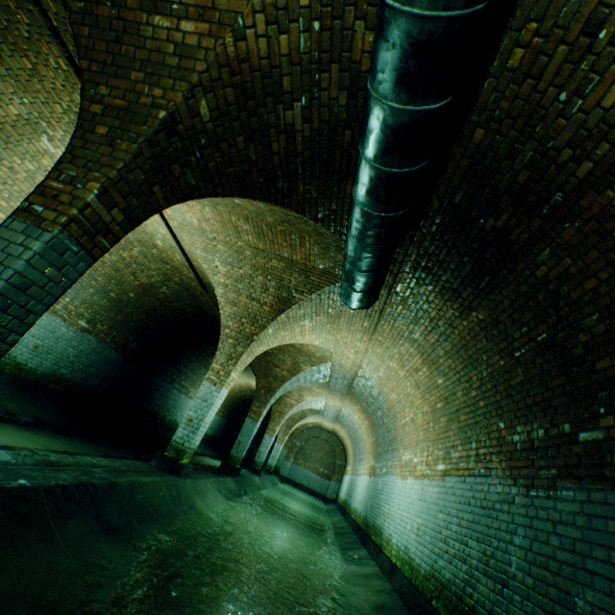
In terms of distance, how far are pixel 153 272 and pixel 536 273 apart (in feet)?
30.0

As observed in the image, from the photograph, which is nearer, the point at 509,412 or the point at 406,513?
the point at 509,412

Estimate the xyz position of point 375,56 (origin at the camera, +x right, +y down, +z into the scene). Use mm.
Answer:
(463, -1719, 2104)

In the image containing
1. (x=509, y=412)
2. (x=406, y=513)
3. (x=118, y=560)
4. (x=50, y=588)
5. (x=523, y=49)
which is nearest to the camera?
(x=50, y=588)

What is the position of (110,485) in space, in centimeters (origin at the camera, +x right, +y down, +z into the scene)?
(-243, 220, 379)

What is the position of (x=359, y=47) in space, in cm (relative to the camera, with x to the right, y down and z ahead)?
(47, -232, 274)

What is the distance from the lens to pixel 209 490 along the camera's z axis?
7000 millimetres

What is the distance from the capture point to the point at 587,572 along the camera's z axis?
88.0 inches

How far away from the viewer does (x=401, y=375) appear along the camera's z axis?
766 cm

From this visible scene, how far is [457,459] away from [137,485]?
15.8ft

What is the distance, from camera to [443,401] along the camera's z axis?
5.82m

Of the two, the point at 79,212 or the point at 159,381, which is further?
the point at 159,381

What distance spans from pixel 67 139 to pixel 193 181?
4.13 metres

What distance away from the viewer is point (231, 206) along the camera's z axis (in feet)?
17.6

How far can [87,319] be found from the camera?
29.0ft

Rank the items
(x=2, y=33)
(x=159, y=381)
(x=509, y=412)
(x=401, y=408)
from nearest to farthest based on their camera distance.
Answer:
(x=509, y=412)
(x=2, y=33)
(x=401, y=408)
(x=159, y=381)

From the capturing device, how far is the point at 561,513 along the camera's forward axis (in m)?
2.62

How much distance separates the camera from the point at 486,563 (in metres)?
3.37

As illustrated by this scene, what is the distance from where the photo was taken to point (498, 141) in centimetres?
289

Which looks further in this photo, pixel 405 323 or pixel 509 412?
pixel 405 323

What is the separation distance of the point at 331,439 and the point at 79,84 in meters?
24.9

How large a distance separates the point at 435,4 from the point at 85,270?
3.18 meters

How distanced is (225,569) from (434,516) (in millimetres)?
3334
